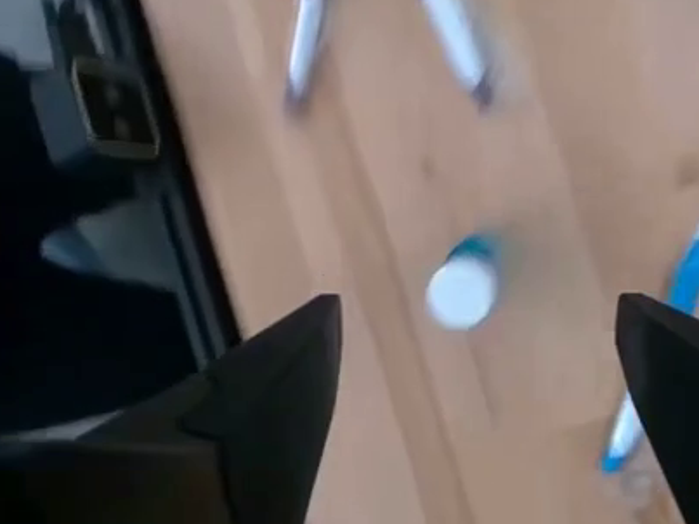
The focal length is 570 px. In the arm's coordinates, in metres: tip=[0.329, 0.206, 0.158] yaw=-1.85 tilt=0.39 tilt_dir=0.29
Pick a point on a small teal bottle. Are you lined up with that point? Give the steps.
Small teal bottle: at (463, 287)
Going straight down, the gripper lands at: (530, 250)
Error right in the picture ≈ -0.018 m
Error up in the picture ≈ -0.006 m
Picture right, in the arm's axes = (cos(yaw), sin(yaw)) = (cos(-1.85), sin(-1.85)) = (-0.276, -0.961)
Picture up, in the arm's axes = (-sin(yaw), cos(yaw)) = (0.961, -0.276)
Move = error right * picture right + error up * picture up = -0.018 * (-0.276, -0.961) + (-0.006) * (0.961, -0.276) = (-0.001, 0.019) m
Target = tip + move = (0.329, 0.206) + (-0.001, 0.019) = (0.328, 0.225) m
Distance to move = sqrt((-0.001)^2 + 0.019^2) = 0.019 m
Lined up (within 0.02 m)? 0.019 < 0.02, so yes
